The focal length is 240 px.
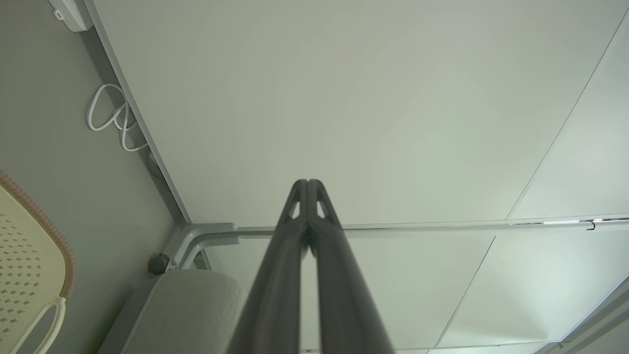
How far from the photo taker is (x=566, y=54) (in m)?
0.542

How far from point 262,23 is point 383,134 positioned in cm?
40.9

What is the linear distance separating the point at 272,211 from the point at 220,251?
1.155 feet

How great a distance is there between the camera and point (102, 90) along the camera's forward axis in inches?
23.81

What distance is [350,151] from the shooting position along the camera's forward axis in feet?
2.338

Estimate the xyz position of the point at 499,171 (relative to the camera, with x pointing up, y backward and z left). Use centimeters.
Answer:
(-0.4, -74.4, -57.6)

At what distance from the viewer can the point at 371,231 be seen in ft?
2.938

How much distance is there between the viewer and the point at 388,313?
49.06 inches

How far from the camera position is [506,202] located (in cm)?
82.4

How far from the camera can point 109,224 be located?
2.020 ft

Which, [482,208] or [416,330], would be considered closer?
[482,208]

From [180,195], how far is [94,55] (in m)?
0.458

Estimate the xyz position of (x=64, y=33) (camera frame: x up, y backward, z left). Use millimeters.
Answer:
(305, -497, 561)

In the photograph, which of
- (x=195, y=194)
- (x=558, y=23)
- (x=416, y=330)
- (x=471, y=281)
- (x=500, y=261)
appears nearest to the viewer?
(x=558, y=23)

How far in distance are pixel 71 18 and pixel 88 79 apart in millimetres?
135

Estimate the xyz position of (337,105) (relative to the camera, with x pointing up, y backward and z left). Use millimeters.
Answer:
(168, -631, -58)

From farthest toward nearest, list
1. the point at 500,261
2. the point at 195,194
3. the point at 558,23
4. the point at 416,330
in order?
the point at 416,330
the point at 500,261
the point at 195,194
the point at 558,23

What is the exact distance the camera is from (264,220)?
0.890m

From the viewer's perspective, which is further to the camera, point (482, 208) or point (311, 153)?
point (482, 208)

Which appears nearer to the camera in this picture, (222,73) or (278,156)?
(222,73)

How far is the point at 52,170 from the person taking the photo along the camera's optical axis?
1.555 feet

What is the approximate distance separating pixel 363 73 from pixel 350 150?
21.5cm

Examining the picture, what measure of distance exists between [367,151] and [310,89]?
0.805 ft
